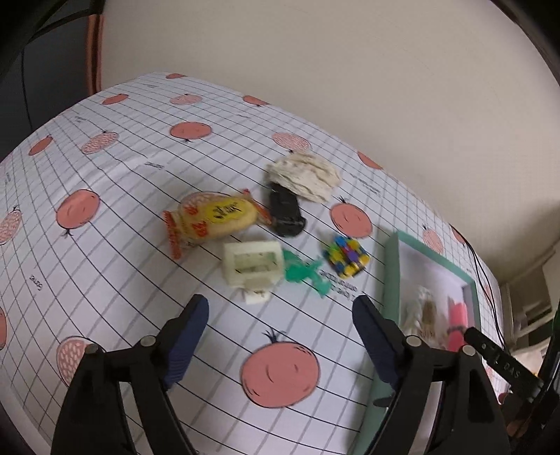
How big is the depth gap between the point at (389, 82) and the point at (287, 170)?
=> Around 0.072 m.
Tell me how far into the scene the point at (246, 365) sits, measured from the camera.
=> Around 0.155 m.
How far does the camera sit from the point at (302, 82)?
=> Around 0.380 m.
Can you see whether the point at (189, 232) or the point at (396, 350) is farther from the camera?
=> The point at (189, 232).
Give me the depth of the point at (388, 96).
=> Around 0.329 m.
How far do you reckon the point at (287, 170) is from the point at (246, 365)?
=> Around 0.204 m.
